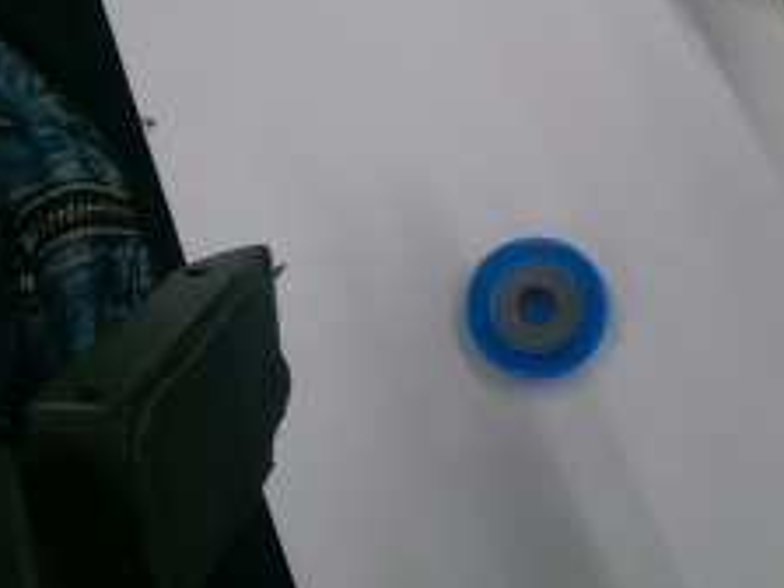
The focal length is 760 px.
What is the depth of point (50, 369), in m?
0.201
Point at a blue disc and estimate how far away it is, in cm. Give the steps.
Pixel: (540, 295)
Opposite edges: (467, 308), (607, 308)
Span in pixels = 607 − 467 = 140 px
Actual span ≈ 2.9 cm
Distance = focal length × actual span ÷ span in pixels = 760 × 2.9 ÷ 140 = 15.7 cm
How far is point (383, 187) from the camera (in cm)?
16.8
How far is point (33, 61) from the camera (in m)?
0.264
